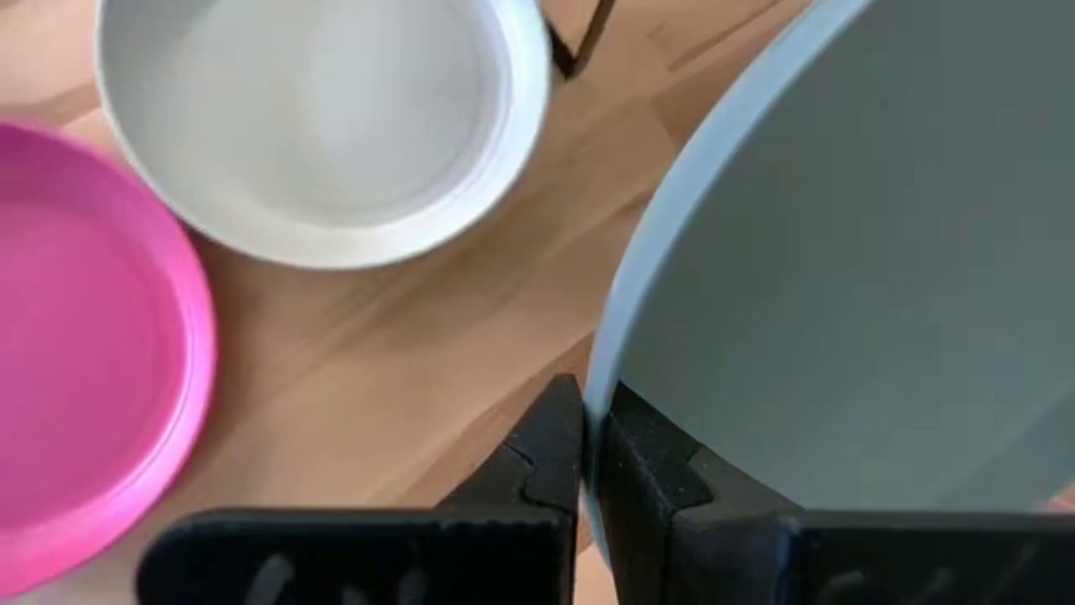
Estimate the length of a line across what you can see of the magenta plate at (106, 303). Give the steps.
Physical span ≈ 16.1 cm
Edges: (107, 160), (107, 545)
Apparent span = 545 - 160 = 385 px
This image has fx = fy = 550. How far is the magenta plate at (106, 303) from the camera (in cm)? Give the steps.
Depth = focal length * physical span / apparent span = 550 * 16.1 / 385 = 23.0 cm
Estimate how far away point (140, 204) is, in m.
0.23
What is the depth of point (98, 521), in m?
0.23
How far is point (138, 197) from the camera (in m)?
0.23
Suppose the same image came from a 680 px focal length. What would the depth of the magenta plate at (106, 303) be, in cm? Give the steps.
Depth = focal length * physical span / apparent span = 680 * 16.1 / 385 = 28.4 cm
